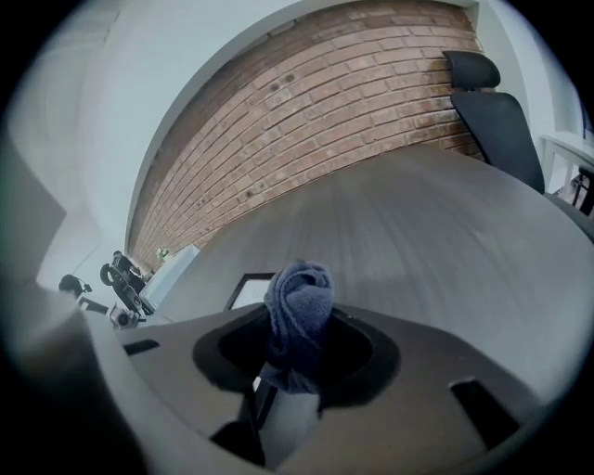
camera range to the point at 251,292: 23 cm.
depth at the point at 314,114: 46 cm.
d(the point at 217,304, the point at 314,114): 71 cm.
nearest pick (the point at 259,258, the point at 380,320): The point at 380,320.
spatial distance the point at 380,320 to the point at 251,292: 22 cm.
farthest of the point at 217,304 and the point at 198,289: The point at 198,289.
